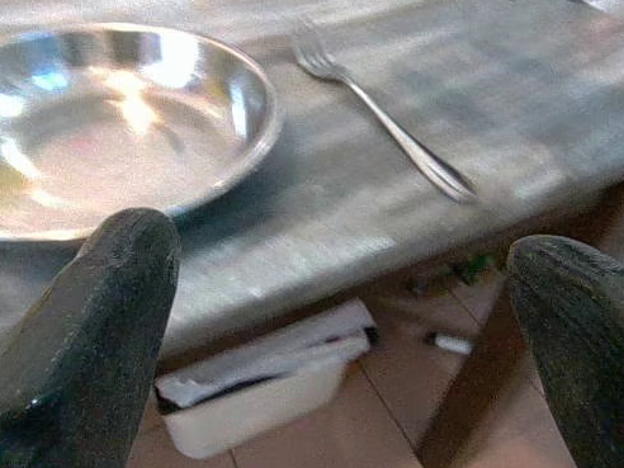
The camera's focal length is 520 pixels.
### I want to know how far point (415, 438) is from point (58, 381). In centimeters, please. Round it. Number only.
89

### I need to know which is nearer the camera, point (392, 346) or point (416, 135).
point (416, 135)

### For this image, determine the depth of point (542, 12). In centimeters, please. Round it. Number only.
42

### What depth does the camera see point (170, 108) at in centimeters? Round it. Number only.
26

